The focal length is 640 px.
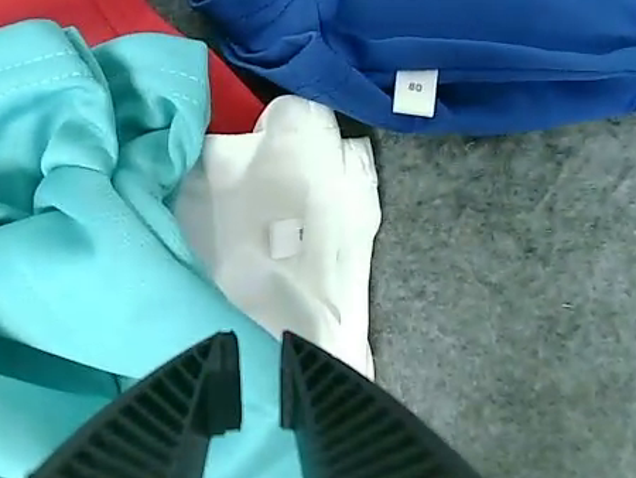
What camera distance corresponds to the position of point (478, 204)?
255 millimetres

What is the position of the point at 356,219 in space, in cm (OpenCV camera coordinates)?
(1.4, -0.7, 23.8)

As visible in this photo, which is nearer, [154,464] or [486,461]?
[154,464]

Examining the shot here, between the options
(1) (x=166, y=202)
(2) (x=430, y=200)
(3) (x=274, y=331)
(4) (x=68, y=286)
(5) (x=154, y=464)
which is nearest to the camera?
(5) (x=154, y=464)

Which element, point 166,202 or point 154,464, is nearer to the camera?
point 154,464

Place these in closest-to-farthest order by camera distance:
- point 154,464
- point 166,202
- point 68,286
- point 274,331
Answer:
1. point 154,464
2. point 68,286
3. point 166,202
4. point 274,331

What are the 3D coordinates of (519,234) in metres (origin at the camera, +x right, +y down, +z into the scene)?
(0.079, -0.002, 0.256)

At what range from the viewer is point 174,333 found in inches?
6.22

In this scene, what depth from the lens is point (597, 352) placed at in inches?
10.29

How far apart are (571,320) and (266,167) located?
0.14 metres

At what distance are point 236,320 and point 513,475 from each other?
0.538 ft

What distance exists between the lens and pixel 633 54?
0.750ft

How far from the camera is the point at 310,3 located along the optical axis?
0.713 feet

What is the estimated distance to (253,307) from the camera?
22.6 cm

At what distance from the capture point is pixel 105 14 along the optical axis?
0.22 m

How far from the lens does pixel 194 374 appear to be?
0.12 metres

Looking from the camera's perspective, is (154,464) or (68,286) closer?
(154,464)

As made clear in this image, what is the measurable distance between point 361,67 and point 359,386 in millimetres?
143

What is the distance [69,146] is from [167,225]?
1.46 inches

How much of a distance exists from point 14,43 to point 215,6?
0.09 meters

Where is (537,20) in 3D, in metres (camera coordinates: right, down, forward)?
(0.079, -0.079, 0.237)

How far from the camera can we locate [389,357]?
0.26 metres

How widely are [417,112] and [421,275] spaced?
0.222ft
